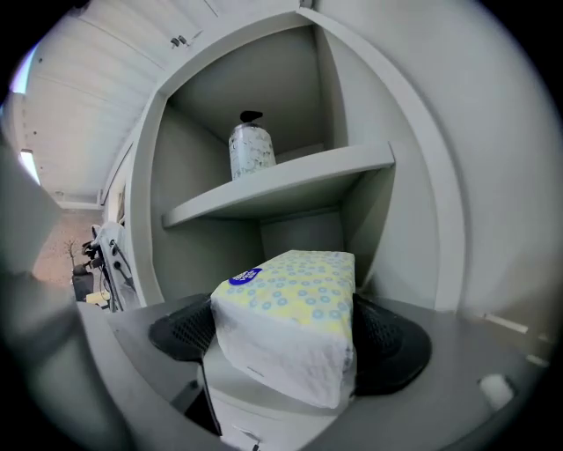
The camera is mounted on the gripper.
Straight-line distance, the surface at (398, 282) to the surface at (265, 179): 15 cm.
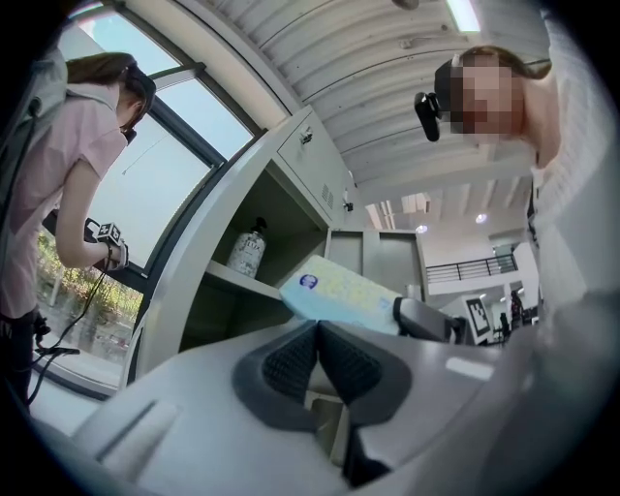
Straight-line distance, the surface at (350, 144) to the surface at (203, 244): 165 cm.
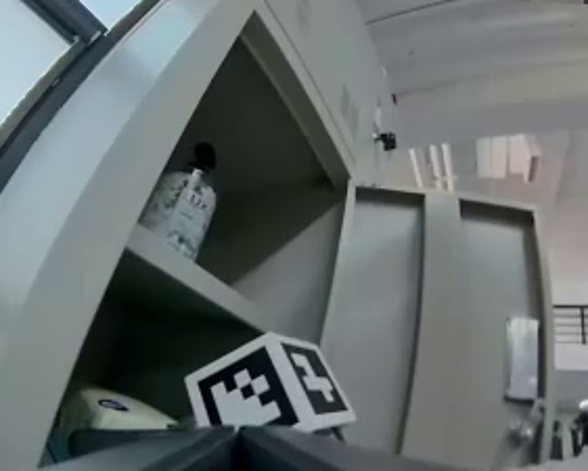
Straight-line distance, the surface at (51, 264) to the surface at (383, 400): 30 cm.
